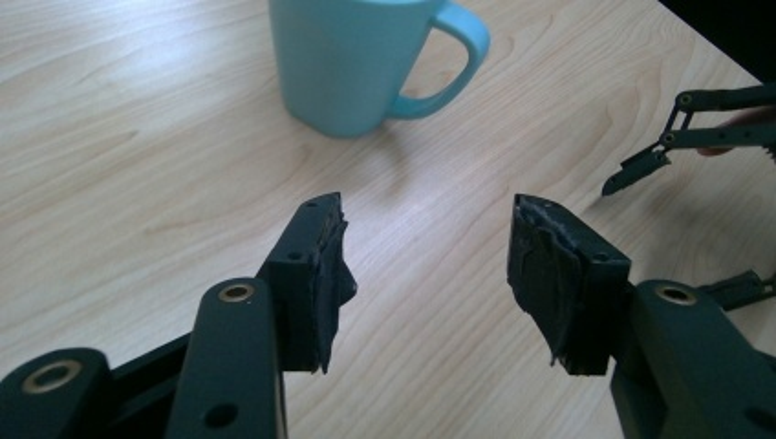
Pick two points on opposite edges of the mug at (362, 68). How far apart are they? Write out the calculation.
Real size ≈ 10.8 cm
Opposite edges: (279, 68), (478, 68)
Size in pixels = 478 - 279 = 199 px
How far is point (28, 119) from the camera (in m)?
0.208
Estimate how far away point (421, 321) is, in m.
0.209
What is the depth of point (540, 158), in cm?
28.2
